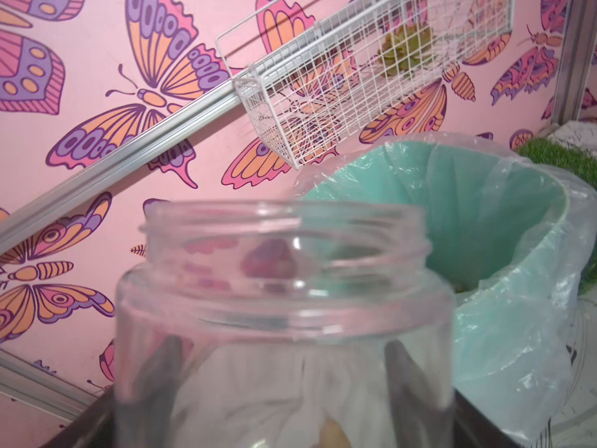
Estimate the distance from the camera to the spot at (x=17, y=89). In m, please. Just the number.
0.271
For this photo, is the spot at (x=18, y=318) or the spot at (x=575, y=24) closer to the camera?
spot at (x=18, y=318)
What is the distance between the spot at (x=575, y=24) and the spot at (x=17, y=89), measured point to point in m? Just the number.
0.927
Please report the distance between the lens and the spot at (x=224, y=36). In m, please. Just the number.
0.333
